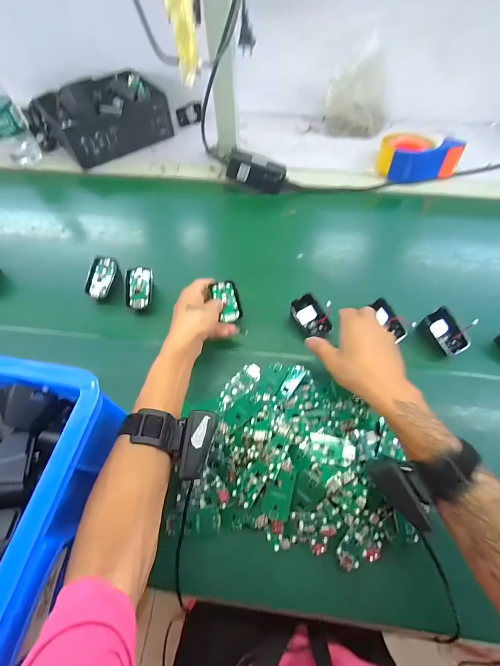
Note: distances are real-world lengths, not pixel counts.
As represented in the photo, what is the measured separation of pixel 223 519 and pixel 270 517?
0.057 m

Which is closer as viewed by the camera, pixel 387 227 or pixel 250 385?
pixel 250 385

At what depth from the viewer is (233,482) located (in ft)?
1.248

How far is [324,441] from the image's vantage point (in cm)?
38.5

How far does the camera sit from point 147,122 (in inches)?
27.97

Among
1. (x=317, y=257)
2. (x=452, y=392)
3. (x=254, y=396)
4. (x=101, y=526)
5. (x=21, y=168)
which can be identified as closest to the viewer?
(x=101, y=526)

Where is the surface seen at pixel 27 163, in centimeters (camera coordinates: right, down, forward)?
(-52.1, -39.7, 73.5)

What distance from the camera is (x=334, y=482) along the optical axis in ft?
1.174

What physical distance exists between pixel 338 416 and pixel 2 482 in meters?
0.358

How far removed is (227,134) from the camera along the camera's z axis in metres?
0.600

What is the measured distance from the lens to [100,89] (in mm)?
710

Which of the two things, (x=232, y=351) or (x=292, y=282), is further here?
(x=292, y=282)

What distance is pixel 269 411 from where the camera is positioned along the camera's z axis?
16.32 inches

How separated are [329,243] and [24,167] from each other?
2.741 feet

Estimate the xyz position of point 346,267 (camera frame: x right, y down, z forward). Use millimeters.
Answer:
(311, -213, 1009)

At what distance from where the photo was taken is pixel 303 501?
368 mm

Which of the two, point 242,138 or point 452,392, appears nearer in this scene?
point 452,392

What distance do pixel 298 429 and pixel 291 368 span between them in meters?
0.090

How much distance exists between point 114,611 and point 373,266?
0.982 meters

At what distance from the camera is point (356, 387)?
33.7 cm

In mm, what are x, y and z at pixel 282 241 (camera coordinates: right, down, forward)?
(110, -308, 1051)

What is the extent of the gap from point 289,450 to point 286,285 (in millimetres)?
811

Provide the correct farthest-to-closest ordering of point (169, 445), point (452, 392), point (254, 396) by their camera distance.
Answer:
point (452, 392)
point (254, 396)
point (169, 445)
